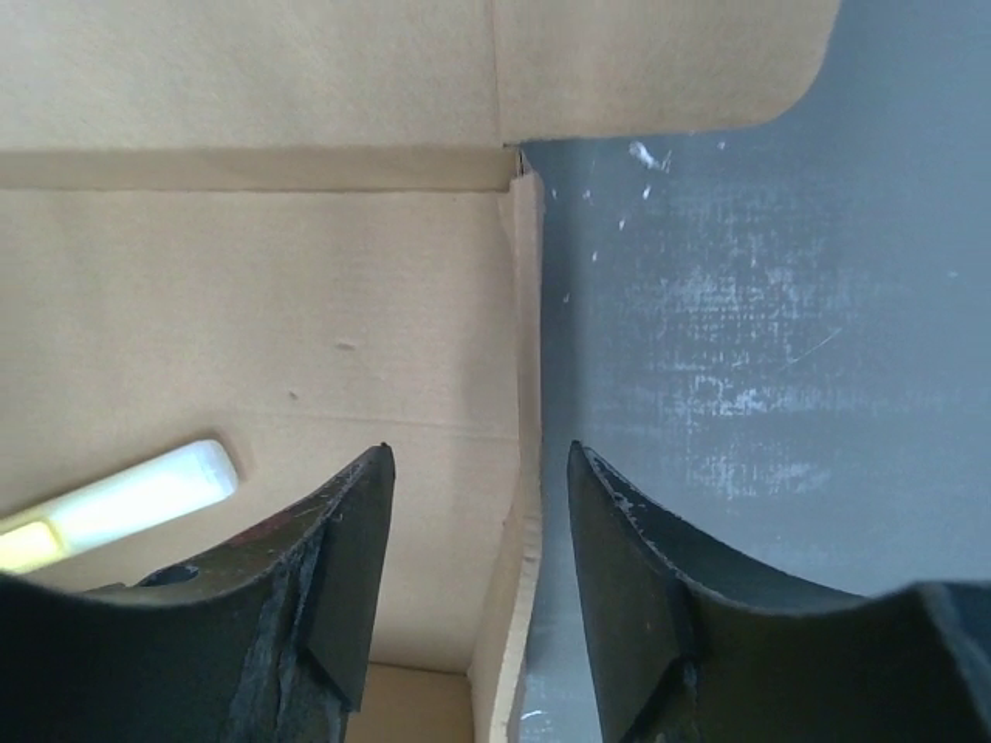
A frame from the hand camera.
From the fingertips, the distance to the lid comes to one hundred eighteen millimetres.
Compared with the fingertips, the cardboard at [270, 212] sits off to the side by seventy-two millimetres left.
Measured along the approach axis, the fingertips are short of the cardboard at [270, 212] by ninety-four millimetres.
